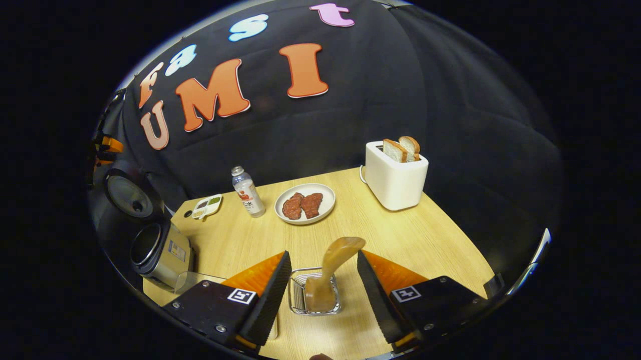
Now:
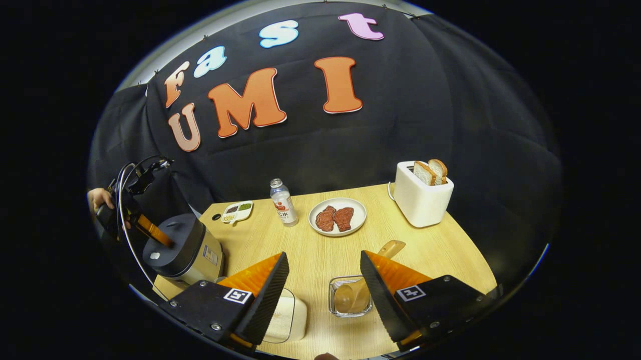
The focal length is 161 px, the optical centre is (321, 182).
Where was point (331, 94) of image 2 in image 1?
[295, 79]
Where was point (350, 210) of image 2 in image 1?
[319, 195]
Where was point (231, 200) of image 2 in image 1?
[202, 195]
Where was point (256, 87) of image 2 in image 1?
[220, 78]
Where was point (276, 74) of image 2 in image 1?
[241, 64]
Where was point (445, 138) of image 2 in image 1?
[419, 120]
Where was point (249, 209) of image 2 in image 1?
[218, 202]
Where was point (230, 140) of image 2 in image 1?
[196, 134]
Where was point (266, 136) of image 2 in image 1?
[231, 126]
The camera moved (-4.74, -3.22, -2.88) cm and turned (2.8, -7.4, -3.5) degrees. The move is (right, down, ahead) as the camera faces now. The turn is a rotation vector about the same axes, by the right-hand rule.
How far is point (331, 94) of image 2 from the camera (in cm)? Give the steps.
Match in image 1: (295, 79)
Lens distortion: too large to triangulate
Estimated depth ≈ 53.9 cm
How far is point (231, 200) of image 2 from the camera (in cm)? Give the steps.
Match in image 1: (202, 195)
Lens distortion: too large to triangulate
Estimated depth ≈ 83.0 cm
